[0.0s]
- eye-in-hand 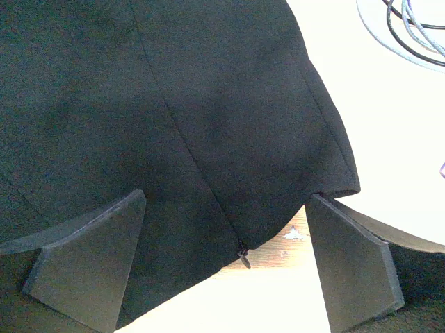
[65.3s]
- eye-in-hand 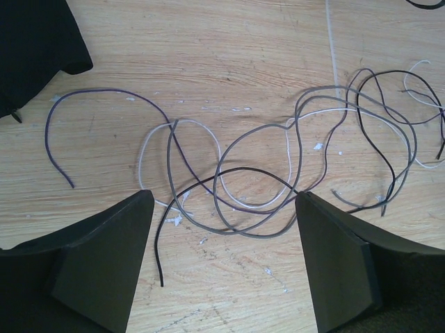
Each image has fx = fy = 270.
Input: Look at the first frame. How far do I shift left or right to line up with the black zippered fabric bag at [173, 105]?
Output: Left: 1.0 in.
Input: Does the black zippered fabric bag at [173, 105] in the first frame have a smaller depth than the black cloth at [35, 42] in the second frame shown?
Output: Yep.
